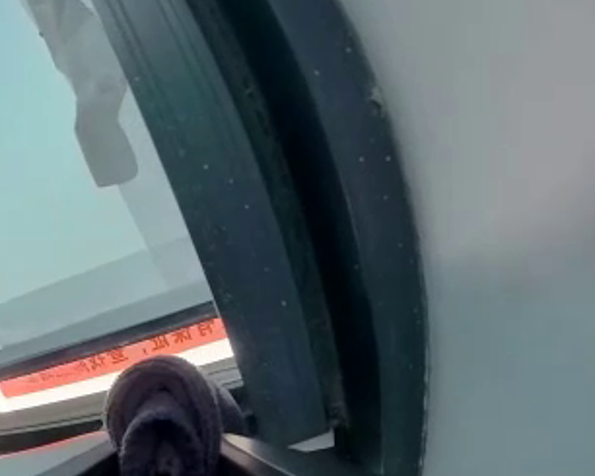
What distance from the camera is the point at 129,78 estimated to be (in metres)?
0.082

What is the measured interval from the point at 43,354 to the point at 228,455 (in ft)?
1.004

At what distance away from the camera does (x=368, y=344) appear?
0.094 metres

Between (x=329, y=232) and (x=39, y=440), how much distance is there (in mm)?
198

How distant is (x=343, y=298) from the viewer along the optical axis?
0.105m

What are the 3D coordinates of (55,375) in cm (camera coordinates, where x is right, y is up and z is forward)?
(-26.8, -15.6, 23.2)

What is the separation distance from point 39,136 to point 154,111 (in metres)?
0.239

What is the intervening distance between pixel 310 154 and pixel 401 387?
0.255 ft

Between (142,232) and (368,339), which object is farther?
(142,232)

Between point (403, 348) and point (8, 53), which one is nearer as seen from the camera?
point (403, 348)

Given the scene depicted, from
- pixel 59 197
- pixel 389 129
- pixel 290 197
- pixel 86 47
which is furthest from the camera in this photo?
pixel 59 197

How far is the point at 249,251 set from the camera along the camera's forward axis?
99mm

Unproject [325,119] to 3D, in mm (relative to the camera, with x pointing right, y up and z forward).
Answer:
(8, 29, 77)

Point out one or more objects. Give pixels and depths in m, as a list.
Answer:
- red sign (109, 362): 0.252 m

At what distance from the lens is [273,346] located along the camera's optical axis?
10.4 centimetres

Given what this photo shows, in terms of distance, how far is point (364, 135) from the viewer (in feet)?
0.259

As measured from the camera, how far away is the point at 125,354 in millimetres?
255

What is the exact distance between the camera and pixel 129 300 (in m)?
0.276
